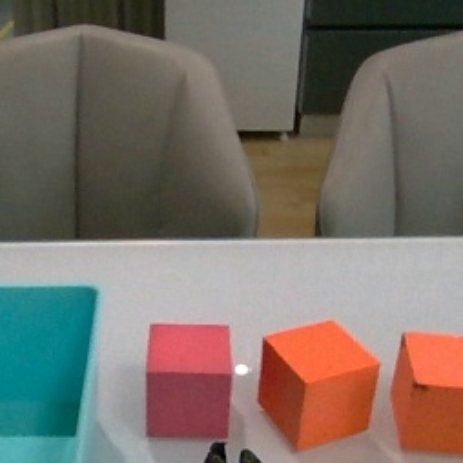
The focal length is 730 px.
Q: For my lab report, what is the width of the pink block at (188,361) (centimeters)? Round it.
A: Approximately 6cm.
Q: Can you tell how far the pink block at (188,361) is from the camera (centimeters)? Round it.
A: Roughly 49cm.
